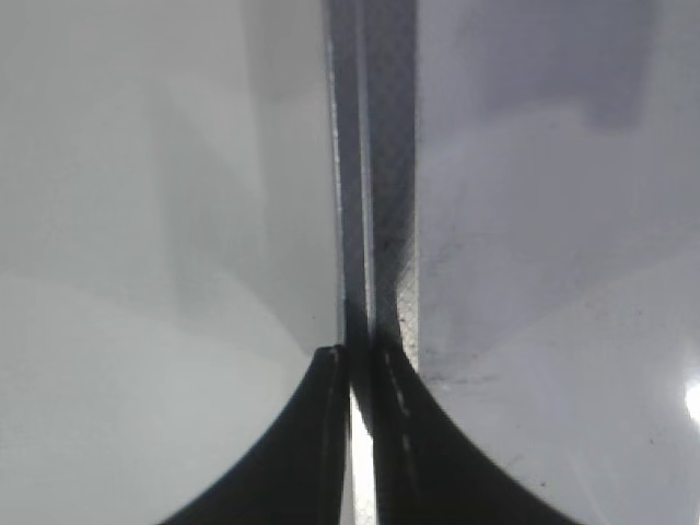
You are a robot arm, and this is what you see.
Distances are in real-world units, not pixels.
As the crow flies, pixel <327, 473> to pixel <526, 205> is 84 mm.
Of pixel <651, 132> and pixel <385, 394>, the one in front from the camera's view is pixel <385, 394>.
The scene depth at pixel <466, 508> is 64 mm.
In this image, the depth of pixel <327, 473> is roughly 72 mm.
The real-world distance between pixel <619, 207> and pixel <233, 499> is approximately 111 mm.
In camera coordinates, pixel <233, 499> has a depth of 65 mm.
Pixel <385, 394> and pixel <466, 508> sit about 34 mm from each other.
